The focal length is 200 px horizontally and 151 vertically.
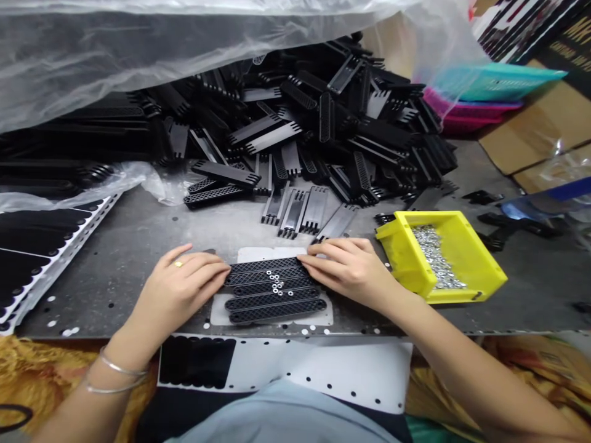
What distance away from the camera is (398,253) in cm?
35.9

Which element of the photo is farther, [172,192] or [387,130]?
[387,130]

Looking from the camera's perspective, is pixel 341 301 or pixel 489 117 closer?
pixel 341 301

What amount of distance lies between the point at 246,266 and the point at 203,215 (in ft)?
0.518

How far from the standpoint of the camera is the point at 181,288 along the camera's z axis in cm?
19.1

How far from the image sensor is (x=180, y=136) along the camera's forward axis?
36.1 cm

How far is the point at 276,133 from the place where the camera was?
412 millimetres

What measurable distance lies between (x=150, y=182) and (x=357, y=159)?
42.6 cm

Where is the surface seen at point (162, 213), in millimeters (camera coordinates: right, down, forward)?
(-251, -20, 329)

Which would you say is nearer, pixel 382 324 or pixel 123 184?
pixel 123 184

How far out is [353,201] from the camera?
0.428m

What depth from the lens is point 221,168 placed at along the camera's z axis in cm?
34.4

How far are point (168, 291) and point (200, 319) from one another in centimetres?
12.0

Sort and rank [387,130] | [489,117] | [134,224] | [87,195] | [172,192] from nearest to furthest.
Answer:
[87,195]
[134,224]
[172,192]
[387,130]
[489,117]

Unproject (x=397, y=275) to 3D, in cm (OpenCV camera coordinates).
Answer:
(16.6, 11.8, 36.4)

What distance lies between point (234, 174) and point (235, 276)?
8.97 inches

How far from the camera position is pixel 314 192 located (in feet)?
1.339

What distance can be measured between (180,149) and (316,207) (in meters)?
0.304

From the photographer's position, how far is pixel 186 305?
0.198 m

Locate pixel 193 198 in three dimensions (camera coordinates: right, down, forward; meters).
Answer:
(-0.185, -0.057, 0.327)

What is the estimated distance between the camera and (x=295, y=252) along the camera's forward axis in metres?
0.349

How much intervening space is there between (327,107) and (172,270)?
0.460 meters

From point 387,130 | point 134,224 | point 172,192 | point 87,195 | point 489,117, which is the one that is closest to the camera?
point 87,195
